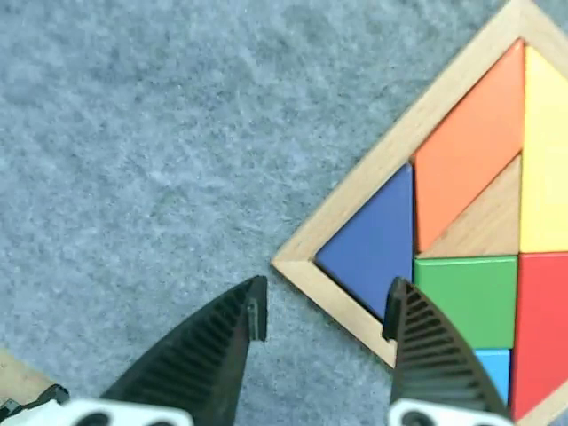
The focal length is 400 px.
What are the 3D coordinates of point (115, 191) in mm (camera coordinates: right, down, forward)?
(-69, -9, 155)

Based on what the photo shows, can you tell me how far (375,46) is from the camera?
0.139 metres

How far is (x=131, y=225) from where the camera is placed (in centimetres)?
15.7

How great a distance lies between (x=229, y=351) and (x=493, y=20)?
127 millimetres

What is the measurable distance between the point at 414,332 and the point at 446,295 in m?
0.055

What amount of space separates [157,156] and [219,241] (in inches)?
1.57

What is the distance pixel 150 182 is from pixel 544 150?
0.460 feet

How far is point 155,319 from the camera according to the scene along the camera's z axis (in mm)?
164

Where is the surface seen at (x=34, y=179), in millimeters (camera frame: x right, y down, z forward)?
(-101, -13, 157)

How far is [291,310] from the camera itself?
0.160 meters

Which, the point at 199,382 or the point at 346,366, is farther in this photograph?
the point at 346,366

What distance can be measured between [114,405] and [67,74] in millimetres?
124

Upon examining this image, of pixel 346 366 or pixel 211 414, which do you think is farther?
pixel 346 366

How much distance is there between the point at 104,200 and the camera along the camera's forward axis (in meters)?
0.156

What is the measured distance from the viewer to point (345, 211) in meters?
0.145

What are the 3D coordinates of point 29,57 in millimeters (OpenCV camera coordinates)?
(-97, -58, 147)

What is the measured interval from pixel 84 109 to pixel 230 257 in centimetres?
7.8

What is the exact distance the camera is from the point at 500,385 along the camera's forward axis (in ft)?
0.496

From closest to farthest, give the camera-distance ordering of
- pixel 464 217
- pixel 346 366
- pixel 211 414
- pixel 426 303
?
pixel 211 414
pixel 426 303
pixel 464 217
pixel 346 366

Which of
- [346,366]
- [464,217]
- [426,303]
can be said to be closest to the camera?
[426,303]

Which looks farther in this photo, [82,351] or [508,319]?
[82,351]

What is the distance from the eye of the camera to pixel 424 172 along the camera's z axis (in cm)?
13.8

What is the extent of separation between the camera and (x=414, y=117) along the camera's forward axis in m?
0.136
